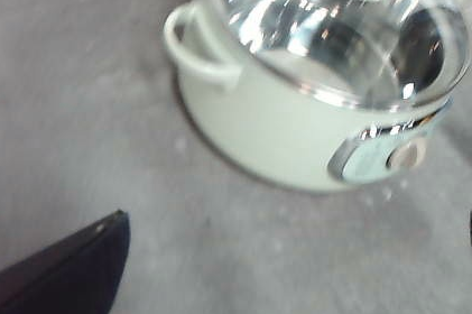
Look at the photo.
How far in the gripper's pointing direction does the pot at (x=304, y=121) lie beyond the fingertips? Roughly is fine.
about 230 millimetres
